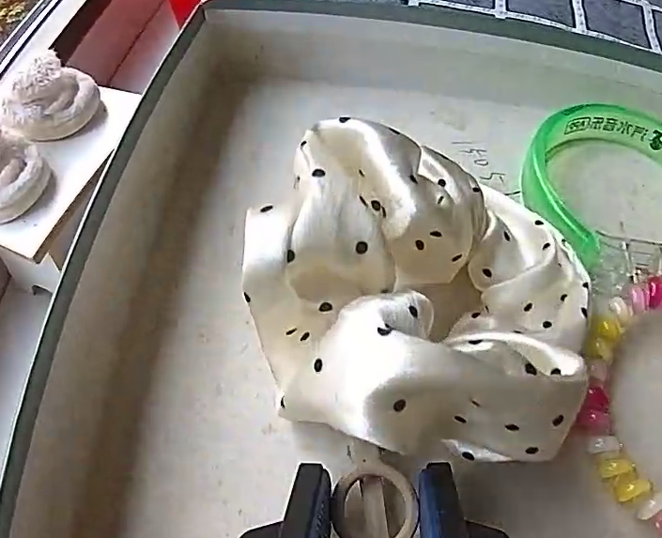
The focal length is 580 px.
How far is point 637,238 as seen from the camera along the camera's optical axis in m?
0.17

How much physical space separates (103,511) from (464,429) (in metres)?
0.09

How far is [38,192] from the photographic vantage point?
2.179 feet

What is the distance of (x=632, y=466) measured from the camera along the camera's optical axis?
12.7cm

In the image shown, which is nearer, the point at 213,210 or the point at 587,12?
the point at 213,210

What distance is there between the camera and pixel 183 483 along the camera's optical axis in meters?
0.13

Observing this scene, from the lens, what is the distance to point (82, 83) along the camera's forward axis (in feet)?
2.37

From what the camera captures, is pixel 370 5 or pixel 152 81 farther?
pixel 370 5

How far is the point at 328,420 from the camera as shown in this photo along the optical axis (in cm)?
10.5

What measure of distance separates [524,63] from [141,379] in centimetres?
16.2

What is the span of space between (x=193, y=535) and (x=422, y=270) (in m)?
0.08

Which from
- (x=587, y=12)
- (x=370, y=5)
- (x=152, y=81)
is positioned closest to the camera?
(x=152, y=81)

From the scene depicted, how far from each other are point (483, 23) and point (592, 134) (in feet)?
0.19

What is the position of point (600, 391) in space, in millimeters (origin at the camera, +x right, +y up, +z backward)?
(70, -31, -137)

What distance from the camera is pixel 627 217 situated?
176 millimetres

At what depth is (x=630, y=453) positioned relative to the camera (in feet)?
0.43

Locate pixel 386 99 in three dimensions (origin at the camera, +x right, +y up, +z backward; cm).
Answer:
(1.9, 6.1, -20.3)

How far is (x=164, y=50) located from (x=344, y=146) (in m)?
1.16

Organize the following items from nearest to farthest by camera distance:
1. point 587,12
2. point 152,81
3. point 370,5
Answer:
point 152,81 < point 370,5 < point 587,12

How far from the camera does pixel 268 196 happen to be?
0.591 feet

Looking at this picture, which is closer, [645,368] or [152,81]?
[645,368]

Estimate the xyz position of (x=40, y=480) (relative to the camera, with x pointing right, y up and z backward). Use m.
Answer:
(-0.065, -0.044, -0.111)

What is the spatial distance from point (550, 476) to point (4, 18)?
3.487 feet
